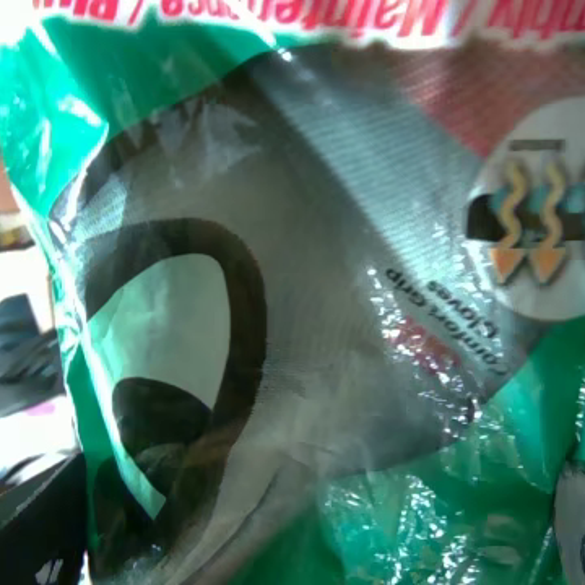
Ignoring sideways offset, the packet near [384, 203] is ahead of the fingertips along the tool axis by 0.6 cm.
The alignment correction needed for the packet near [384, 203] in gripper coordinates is 0.9 cm right and 5.0 cm up.
